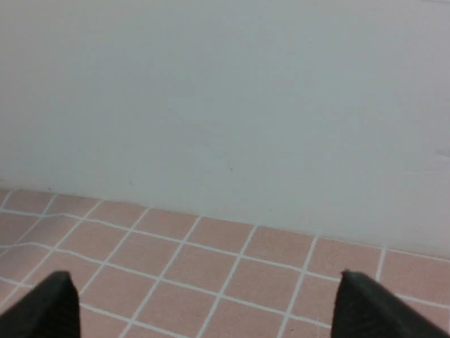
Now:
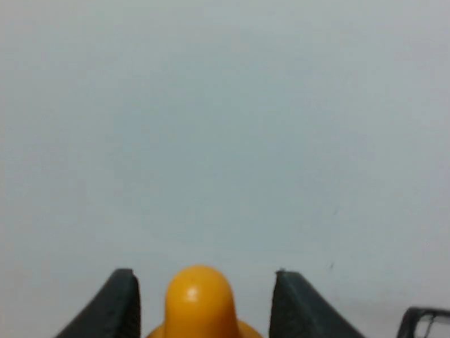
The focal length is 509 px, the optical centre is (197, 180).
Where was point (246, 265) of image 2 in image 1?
[427, 41]
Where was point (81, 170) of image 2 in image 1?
out of view
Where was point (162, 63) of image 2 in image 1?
out of view
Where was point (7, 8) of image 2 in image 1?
out of view
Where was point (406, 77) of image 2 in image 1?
out of view
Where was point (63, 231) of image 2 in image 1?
[172, 8]
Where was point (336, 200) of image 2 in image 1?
out of view
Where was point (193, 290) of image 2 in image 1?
moved
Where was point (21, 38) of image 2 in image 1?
out of view
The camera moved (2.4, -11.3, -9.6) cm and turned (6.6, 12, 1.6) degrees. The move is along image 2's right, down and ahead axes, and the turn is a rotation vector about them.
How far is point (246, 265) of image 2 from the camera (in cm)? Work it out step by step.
Match in image 1: (427, 41)
Lens distortion: small
Corrected for the turn = (427, 41) rotated by (-6.6, -12, -1.6) degrees = (302, 105)
Shift in y = 105 - 265 = -160 px
Pixels from centre = 105 - 180 = -75 px
Depth = (focal length * move down - pixels from centre * move ahead) / shift = (509 * (-11.3) - (-75) * (-9.6)) / (-160) = (-5751.7 - 720) / (-160) = -6471.7 / (-160) = 40.4 cm
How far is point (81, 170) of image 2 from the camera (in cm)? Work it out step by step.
Match in image 1: out of view, so can't triangulate
Depth by eye ≈ 39.0 cm
